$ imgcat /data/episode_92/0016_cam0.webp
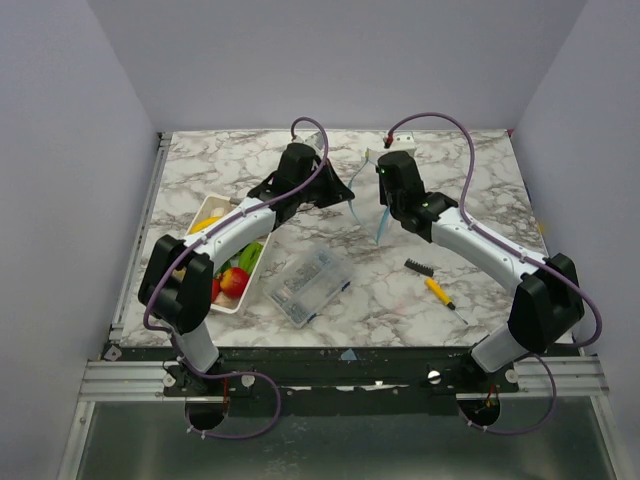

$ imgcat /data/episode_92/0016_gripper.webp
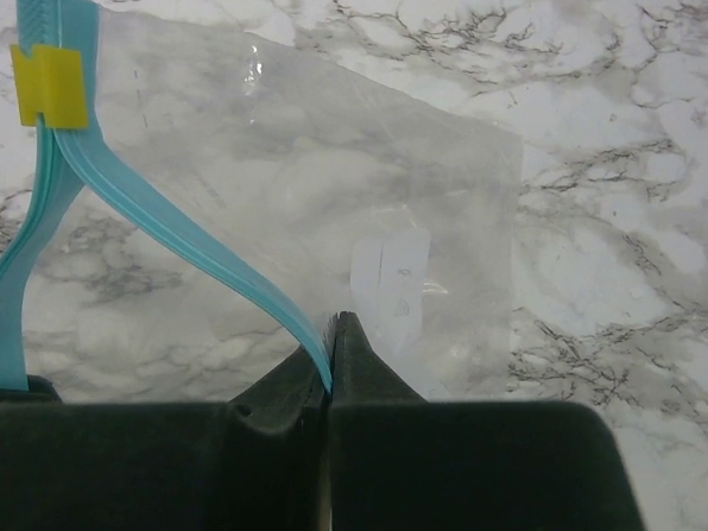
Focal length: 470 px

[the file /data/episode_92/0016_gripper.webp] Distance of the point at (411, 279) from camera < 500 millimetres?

yes

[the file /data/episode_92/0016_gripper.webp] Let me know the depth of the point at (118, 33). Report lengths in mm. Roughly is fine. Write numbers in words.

three hundred sixty-eight millimetres

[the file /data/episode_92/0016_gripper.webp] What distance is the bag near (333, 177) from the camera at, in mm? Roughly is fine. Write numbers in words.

three hundred fifty-six millimetres

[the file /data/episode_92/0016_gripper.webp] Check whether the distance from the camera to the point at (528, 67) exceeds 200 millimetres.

yes

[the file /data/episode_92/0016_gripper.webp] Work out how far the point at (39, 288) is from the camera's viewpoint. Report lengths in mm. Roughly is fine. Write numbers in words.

three hundred twenty-four millimetres

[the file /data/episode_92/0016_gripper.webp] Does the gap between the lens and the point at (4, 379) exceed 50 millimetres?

yes

